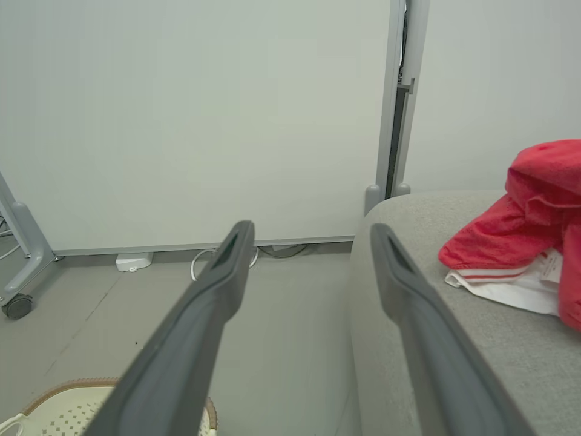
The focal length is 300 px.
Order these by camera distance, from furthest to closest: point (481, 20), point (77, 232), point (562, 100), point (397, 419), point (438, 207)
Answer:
1. point (77, 232)
2. point (562, 100)
3. point (481, 20)
4. point (438, 207)
5. point (397, 419)

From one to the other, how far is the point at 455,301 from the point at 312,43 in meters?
0.565

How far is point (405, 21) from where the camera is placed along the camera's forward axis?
0.583 meters

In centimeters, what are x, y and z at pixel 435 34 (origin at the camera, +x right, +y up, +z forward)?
(30.2, 38.6, 58.0)

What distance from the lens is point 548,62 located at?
0.585 metres

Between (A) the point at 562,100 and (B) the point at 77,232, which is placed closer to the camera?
(A) the point at 562,100

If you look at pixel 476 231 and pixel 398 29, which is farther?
pixel 398 29

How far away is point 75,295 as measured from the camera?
2.767 feet

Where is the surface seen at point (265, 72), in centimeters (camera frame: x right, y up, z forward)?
(-5.3, 31.4, 63.5)

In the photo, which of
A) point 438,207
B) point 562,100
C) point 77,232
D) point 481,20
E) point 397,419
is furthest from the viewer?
point 77,232

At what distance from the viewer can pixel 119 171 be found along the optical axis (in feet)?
2.500

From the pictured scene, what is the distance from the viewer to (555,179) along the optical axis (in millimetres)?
215

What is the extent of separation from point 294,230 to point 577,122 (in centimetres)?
77.7

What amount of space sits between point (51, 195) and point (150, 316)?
16.38 inches

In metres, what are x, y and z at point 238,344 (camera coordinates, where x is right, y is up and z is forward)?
(-0.118, -0.286, 0.670)

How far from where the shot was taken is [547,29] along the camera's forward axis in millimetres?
552

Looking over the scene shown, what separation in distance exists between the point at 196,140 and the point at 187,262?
1.311ft

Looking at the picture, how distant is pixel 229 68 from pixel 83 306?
0.713 meters

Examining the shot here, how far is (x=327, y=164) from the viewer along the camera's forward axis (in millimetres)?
739

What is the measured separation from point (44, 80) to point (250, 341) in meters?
0.731

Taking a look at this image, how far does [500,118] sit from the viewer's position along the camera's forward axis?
2.164 ft

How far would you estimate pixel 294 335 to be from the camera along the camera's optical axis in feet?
2.211

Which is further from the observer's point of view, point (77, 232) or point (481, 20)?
point (77, 232)
